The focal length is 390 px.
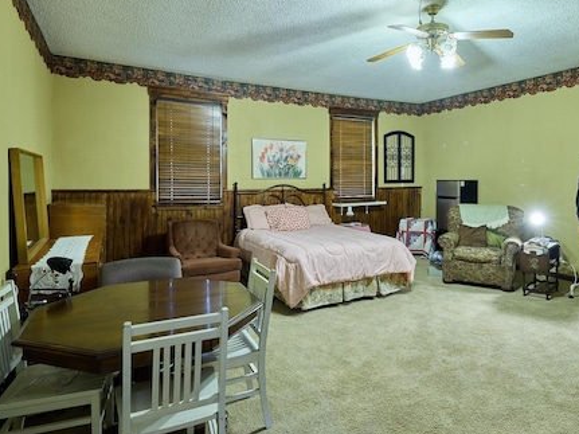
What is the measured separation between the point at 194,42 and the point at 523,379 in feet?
13.3

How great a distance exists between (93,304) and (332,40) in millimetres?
3045

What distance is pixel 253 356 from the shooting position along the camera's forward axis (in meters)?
2.28

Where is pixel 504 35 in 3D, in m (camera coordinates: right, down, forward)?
(1.55, -1.31, 2.60)

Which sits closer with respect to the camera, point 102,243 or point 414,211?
point 102,243

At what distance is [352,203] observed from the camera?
6.49 m

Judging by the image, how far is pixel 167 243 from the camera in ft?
17.3

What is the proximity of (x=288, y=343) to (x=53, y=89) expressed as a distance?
12.7 ft

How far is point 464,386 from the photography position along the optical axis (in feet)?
8.43

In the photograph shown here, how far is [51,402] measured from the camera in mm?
1827

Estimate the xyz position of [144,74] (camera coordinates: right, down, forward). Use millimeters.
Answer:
(-1812, -1821, 5090)

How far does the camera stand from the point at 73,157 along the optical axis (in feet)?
16.0

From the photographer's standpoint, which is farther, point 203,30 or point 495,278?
point 495,278

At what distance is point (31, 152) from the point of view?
3.40 metres

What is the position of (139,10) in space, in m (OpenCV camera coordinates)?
(-1.21, -1.70, 3.24)

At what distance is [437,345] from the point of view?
3.19m

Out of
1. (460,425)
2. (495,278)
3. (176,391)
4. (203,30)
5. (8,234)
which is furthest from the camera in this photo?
(495,278)

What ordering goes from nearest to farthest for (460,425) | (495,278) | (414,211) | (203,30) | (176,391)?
(176,391)
(460,425)
(203,30)
(495,278)
(414,211)

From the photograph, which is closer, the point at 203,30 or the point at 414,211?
the point at 203,30

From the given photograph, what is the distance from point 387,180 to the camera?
6.84 metres

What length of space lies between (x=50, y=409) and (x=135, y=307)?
553mm

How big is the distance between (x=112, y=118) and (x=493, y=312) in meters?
4.91

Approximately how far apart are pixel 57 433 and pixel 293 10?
320cm
